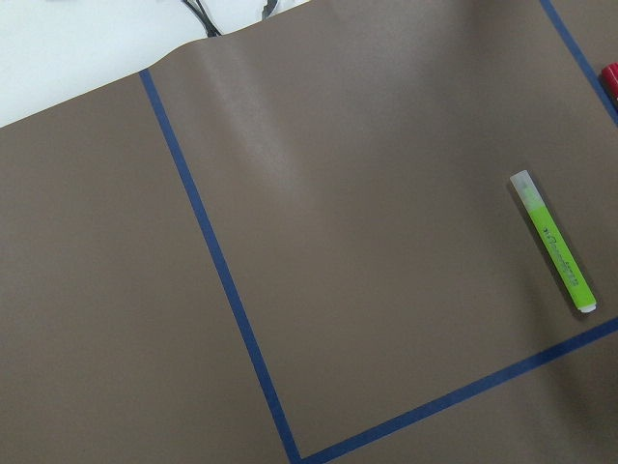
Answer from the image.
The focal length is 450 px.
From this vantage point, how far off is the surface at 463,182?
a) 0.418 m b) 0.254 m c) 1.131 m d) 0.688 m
a) 0.418 m

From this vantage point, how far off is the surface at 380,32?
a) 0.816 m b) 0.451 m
b) 0.451 m

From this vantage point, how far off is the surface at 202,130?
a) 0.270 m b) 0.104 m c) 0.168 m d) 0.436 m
d) 0.436 m

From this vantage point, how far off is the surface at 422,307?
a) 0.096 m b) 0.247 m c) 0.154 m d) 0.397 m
d) 0.397 m

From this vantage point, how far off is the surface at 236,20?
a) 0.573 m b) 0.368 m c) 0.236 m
a) 0.573 m

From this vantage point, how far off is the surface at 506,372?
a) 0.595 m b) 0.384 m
b) 0.384 m

